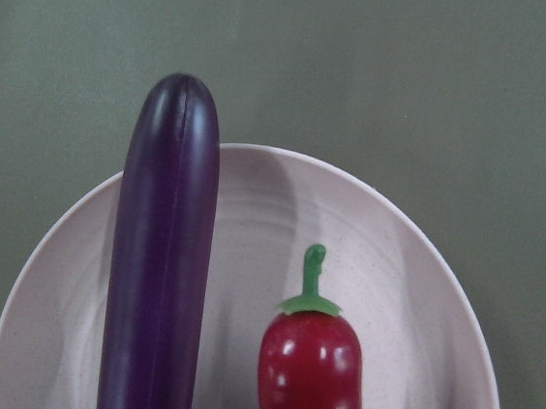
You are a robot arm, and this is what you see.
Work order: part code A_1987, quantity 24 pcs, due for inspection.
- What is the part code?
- The part code is A_1987.
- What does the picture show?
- A long purple eggplant and a shiny red pepper with a green stem, both likely toys, rest on a pale pink plate on a grey-green surface.
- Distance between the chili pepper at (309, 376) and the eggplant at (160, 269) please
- Approximately 6.7 centimetres.
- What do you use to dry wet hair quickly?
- A hair dryer
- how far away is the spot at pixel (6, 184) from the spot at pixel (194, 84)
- Approximately 16.1 centimetres.
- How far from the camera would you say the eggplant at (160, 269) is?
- Approximately 16.9 centimetres.
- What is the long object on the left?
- A purple eggplant
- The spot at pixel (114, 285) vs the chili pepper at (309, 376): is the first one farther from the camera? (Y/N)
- Y.
